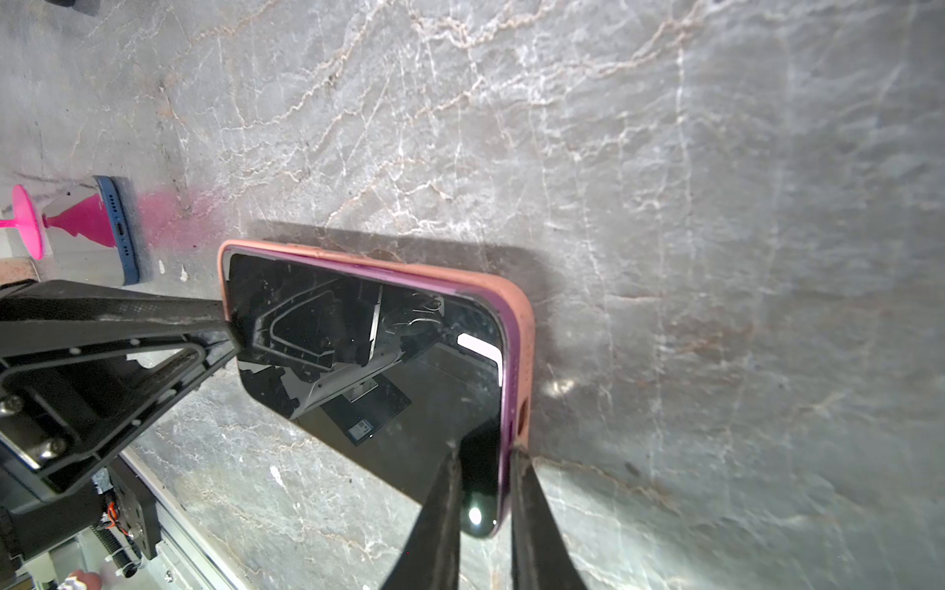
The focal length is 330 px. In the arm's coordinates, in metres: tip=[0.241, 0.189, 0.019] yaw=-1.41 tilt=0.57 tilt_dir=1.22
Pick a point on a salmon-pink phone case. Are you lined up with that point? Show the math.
Salmon-pink phone case: at (522, 327)
Spot straight below the gripper: (484, 468)
Error right in the image ≈ 0.008 m
Error up in the image ≈ 0.039 m
Image right, in the arm's axes = (cos(yaw), sin(yaw)) = (cos(-1.41), sin(-1.41)) = (0.160, -0.987)
Image up, in the arm's axes = (-sin(yaw), cos(yaw)) = (0.987, 0.160)
Move = error right × image right + error up × image up = 0.008 × (0.160, -0.987) + 0.039 × (0.987, 0.160) = (0.040, -0.002) m
New position = tip + move = (0.241, 0.189) + (0.040, -0.002) = (0.281, 0.187) m
Distance to move = √(0.040² + (-0.002)²) = 0.040 m
Lined up (within 0.02 m)? 0.040 ≥ 0.02, so no
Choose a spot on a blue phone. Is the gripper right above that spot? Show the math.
Blue phone: at (118, 230)
Spot straight below the gripper: (484, 468)
Error right in the image ≈ -0.286 m
Error up in the image ≈ 0.058 m
Image right, in the arm's axes = (cos(yaw), sin(yaw)) = (cos(-1.41), sin(-1.41)) = (0.160, -0.987)
Image up, in the arm's axes = (-sin(yaw), cos(yaw)) = (0.987, 0.160)
Move = error right × image right + error up × image up = -0.286 × (0.160, -0.987) + 0.058 × (0.987, 0.160) = (0.011, 0.292) m
New position = tip + move = (0.241, 0.189) + (0.011, 0.292) = (0.252, 0.481) m
Distance to move = √(0.011² + 0.292²) = 0.292 m
Lined up (within 0.02 m)? 0.292 ≥ 0.02, so no
